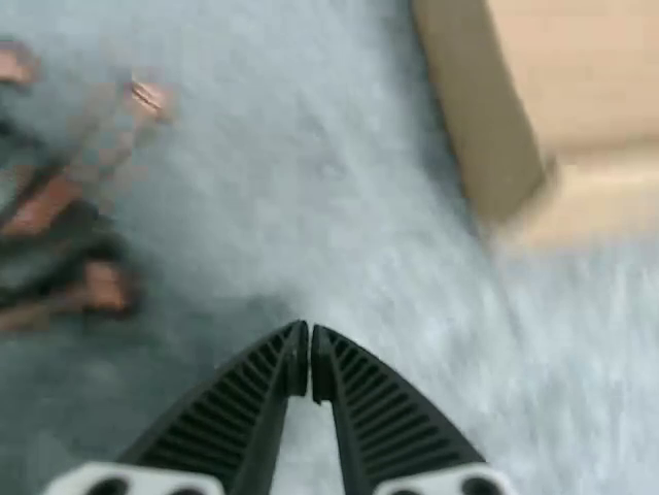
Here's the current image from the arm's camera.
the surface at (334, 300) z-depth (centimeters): 15.0
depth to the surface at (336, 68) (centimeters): 17.9
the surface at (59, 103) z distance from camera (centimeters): 16.7
